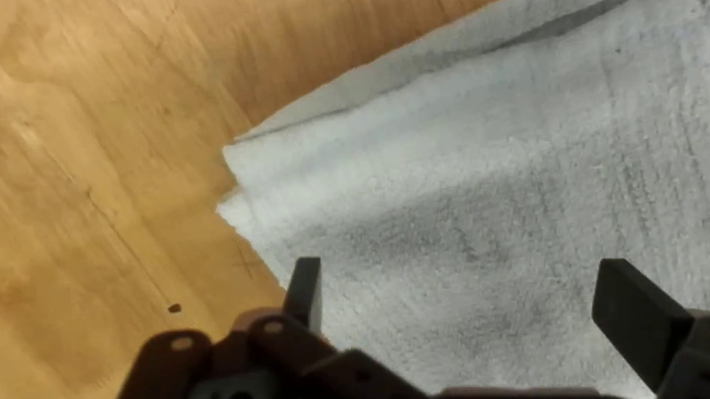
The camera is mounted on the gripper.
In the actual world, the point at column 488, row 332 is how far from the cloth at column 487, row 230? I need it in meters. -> Approximately 0.051 m.
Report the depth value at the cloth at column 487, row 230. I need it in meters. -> Approximately 0.212 m.
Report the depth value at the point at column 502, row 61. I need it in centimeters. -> Approximately 18.7 cm.
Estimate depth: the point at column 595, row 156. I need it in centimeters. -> Approximately 19.9 cm.
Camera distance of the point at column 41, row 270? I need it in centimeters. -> Approximately 22.7 cm.
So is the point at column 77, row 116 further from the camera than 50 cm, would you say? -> No.
